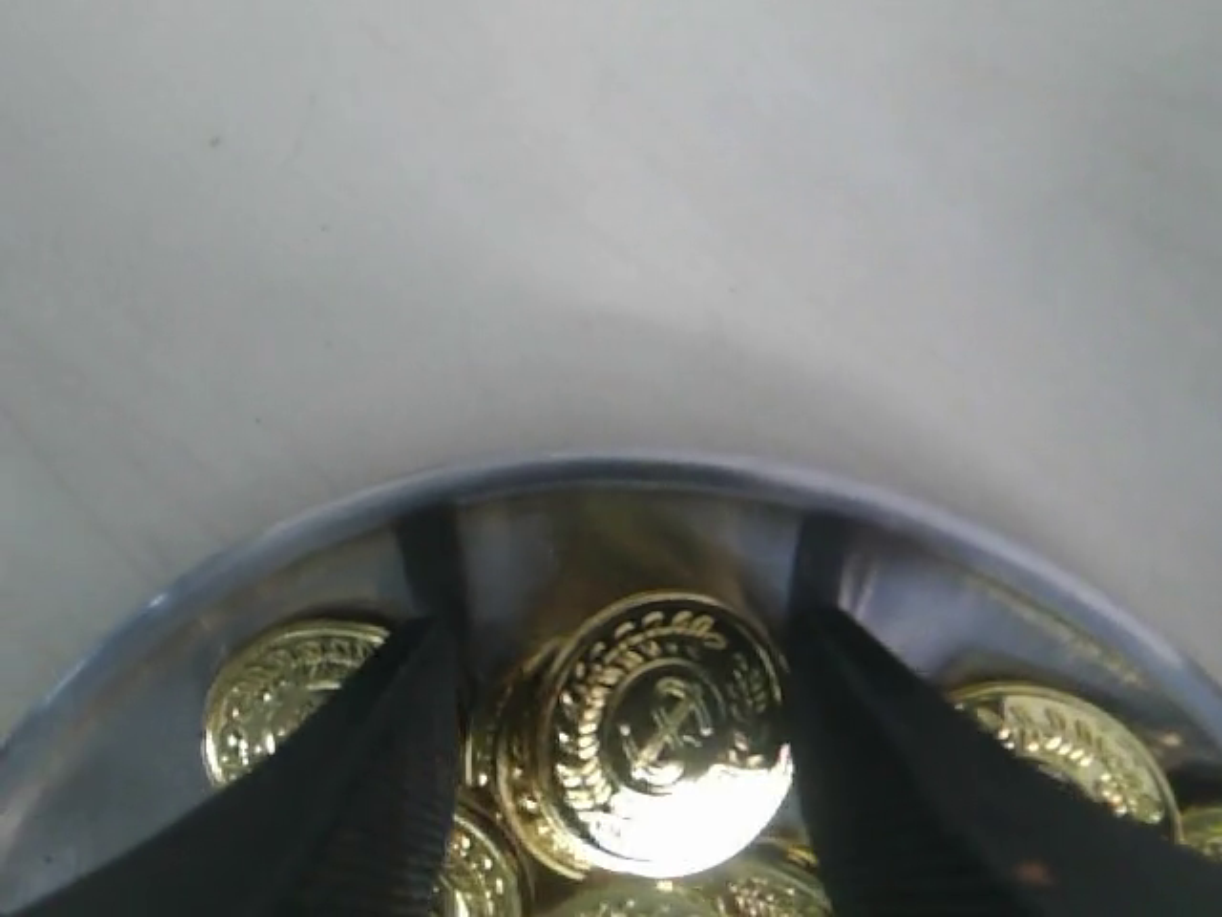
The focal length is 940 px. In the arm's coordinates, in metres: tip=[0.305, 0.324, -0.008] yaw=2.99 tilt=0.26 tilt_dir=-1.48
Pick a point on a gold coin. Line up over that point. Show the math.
Gold coin: at (650, 734)
Going straight down, the gripper lands at: (620, 686)
Gap right in the image ≈ 0.004 m
Gap up in the image ≈ -0.004 m
Image right, in the arm's axes = (cos(yaw), sin(yaw)) = (cos(2.99), sin(2.99)) = (-0.989, 0.151)
Image up, in the arm's axes = (-sin(yaw), cos(yaw)) = (-0.151, -0.989)
Move = gap right × image right + gap up × image up = 0.004 × (-0.989, 0.151) + (-0.004) × (-0.151, -0.989) = (-0.003, 0.005) m
New position = tip + move = (0.305, 0.324) + (-0.003, 0.005) = (0.302, 0.329) m
Distance to move = √((-0.003)² + 0.005²) = 0.006 m
Lined up before moving (within 0.02 m)? 0.006 < 0.02, so yes
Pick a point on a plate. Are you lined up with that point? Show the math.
Plate: at (575, 472)
Going straight down, the gripper lands at: (620, 686)
Gap right in the image ≈ -0.007 m
Gap up in the image ≈ 0.026 m
Image right, in the arm's axes = (cos(yaw), sin(yaw)) = (cos(2.99), sin(2.99)) = (-0.989, 0.151)
Image up, in the arm's axes = (-sin(yaw), cos(yaw)) = (-0.151, -0.989)
Move = gap right × image right + gap up × image up = -0.007 × (-0.989, 0.151) + 0.026 × (-0.151, -0.989) = (0.003, -0.027) m
New position = tip + move = (0.305, 0.324) + (0.003, -0.027) = (0.308, 0.297) m
Distance to move = √(0.003² + (-0.027)²) = 0.027 m
Lined up (within 0.02 m)? 0.027 ≥ 0.02, so no
